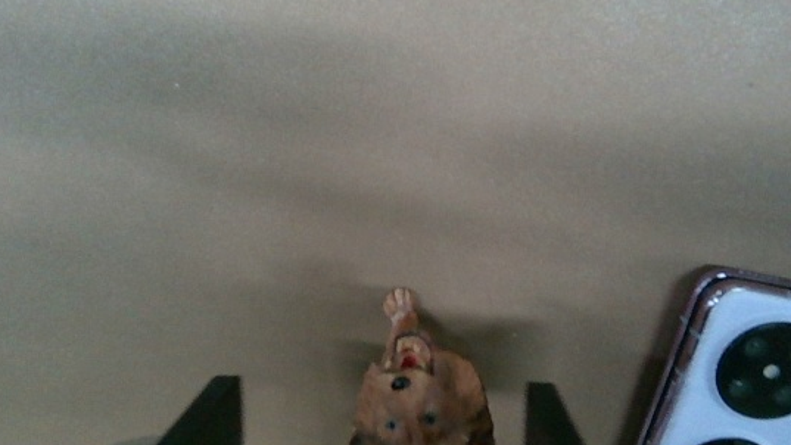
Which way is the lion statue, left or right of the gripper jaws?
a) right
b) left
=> a)
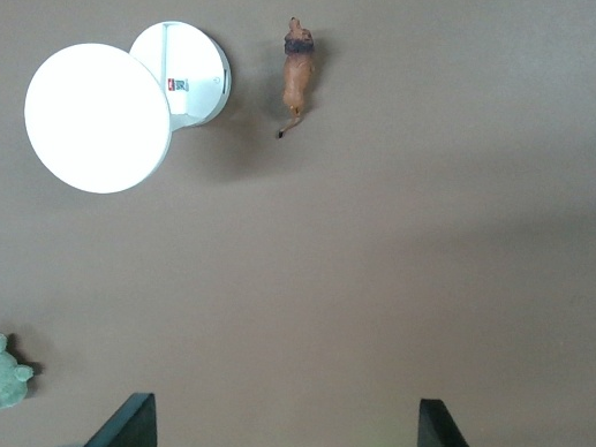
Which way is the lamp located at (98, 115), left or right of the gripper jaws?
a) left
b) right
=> a)
